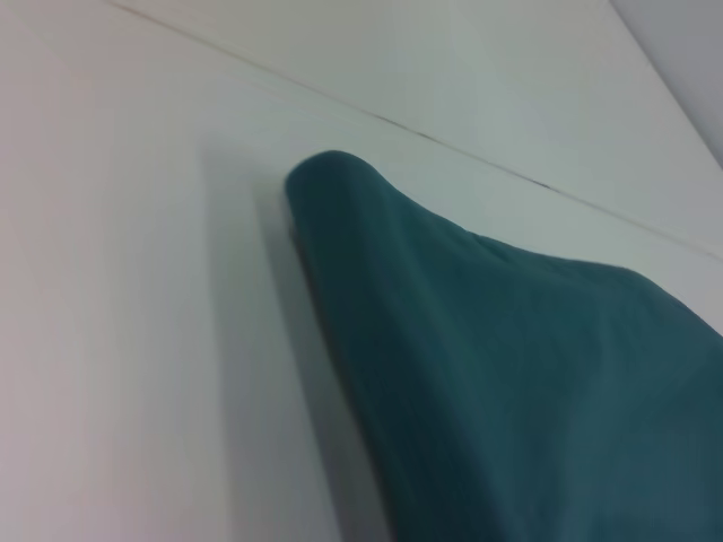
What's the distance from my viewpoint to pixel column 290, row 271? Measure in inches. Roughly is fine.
Around 11 inches.
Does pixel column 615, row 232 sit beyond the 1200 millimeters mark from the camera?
No
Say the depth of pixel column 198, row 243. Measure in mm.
251 millimeters, roughly.
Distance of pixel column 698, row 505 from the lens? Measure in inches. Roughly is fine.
The camera is 13 inches from pixel column 698, row 505.
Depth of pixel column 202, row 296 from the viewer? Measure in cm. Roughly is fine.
It's about 24 centimeters away.
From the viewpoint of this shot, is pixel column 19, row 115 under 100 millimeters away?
No
